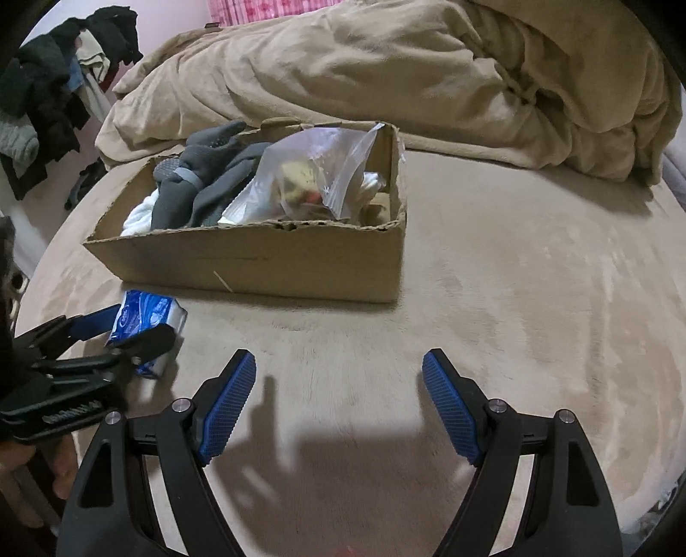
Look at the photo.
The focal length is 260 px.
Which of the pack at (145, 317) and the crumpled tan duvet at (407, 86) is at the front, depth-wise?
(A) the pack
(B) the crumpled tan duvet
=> (A) the pack
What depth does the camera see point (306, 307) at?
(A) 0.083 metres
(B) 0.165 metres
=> (B) 0.165 metres
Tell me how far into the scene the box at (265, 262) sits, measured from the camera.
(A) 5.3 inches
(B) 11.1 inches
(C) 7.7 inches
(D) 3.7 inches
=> (A) 5.3 inches
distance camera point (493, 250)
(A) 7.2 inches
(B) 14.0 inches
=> (A) 7.2 inches
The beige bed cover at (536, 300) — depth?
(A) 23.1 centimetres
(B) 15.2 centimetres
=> (B) 15.2 centimetres
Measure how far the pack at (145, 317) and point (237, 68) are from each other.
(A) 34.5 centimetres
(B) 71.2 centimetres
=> (A) 34.5 centimetres
